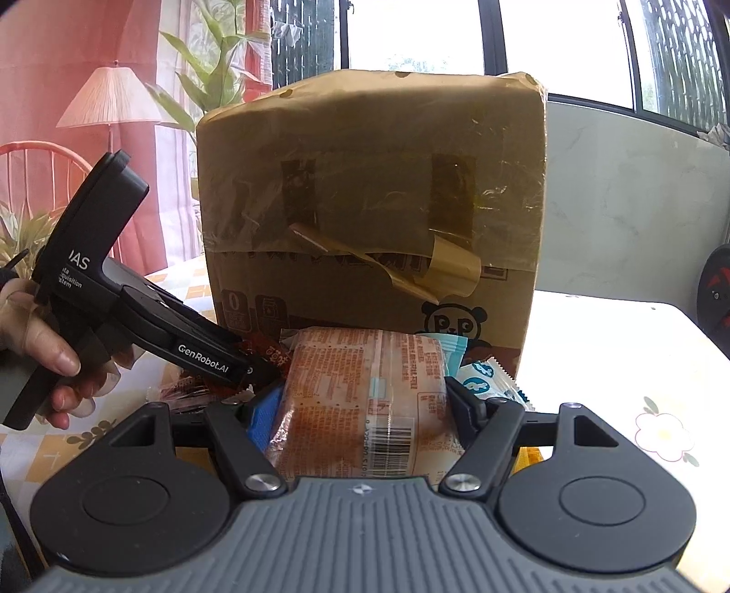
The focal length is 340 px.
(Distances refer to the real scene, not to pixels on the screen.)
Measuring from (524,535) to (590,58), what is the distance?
1.85 m

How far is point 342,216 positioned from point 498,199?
105mm

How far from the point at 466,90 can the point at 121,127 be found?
61.6cm

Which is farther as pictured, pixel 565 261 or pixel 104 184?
pixel 565 261

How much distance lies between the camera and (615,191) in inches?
43.89

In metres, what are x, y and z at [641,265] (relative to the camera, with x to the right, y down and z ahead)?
(1.286, -0.167, 1.176)

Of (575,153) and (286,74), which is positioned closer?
(575,153)

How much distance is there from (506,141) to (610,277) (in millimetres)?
1514

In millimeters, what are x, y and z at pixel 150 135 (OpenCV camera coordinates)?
(-419, -329, 519)

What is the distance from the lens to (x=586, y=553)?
0.03 meters

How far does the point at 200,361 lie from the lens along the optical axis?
18.7cm

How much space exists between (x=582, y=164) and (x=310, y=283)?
141.9cm

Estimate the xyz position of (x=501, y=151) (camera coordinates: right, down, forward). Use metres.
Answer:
(0.083, -0.090, 0.178)

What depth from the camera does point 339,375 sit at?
13.4 cm

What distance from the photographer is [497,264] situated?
204mm

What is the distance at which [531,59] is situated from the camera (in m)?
1.13

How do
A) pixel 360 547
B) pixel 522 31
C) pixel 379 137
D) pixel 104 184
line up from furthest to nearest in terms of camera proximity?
1. pixel 522 31
2. pixel 379 137
3. pixel 104 184
4. pixel 360 547

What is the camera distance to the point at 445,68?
50.76 inches

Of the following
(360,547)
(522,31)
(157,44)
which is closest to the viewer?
(360,547)

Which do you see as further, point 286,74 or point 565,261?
point 286,74

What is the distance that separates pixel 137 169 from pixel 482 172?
0.63m

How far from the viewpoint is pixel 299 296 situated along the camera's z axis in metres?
0.27

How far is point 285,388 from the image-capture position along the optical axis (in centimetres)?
12.8
